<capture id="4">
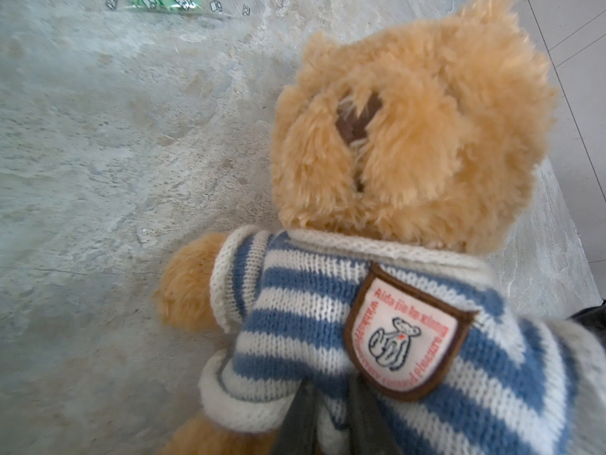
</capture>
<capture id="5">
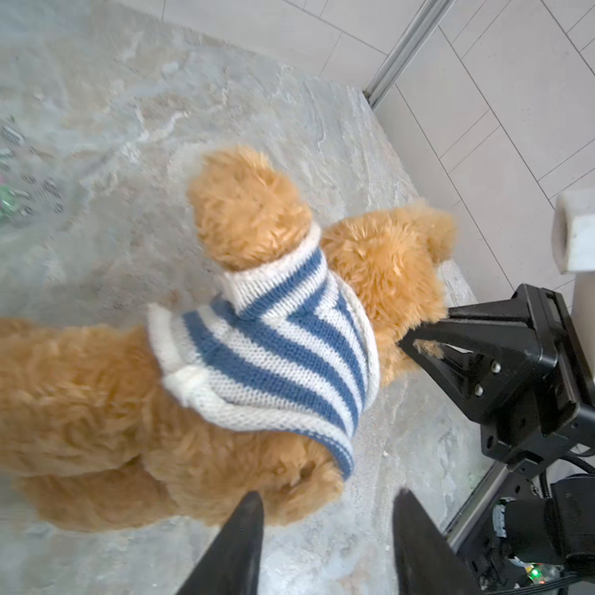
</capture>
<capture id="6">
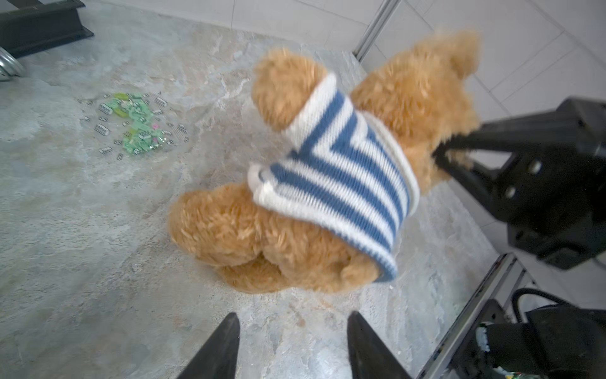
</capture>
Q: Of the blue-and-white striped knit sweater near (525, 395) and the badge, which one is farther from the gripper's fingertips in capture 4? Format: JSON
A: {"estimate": "blue-and-white striped knit sweater"}
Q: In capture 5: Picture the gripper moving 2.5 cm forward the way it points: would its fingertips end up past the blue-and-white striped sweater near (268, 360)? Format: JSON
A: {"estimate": false}
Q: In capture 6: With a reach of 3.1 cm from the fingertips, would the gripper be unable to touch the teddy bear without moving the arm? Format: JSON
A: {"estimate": true}
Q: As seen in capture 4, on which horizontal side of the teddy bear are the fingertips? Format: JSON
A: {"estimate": "left"}
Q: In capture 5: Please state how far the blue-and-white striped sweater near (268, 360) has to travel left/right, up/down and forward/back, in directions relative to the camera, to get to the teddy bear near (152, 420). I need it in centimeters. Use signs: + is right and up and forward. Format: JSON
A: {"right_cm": -5, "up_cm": -2, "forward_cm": 0}
